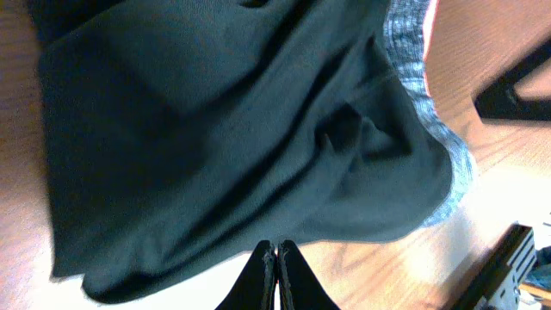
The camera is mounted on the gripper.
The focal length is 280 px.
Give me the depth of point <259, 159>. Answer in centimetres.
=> 16.8 cm.
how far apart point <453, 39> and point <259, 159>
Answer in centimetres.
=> 29.8 cm.
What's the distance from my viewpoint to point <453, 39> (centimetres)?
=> 32.1 cm.
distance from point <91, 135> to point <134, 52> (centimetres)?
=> 4.7 cm.
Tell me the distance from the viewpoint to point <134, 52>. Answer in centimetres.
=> 14.2 cm.
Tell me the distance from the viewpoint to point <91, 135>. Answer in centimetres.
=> 13.7 cm.
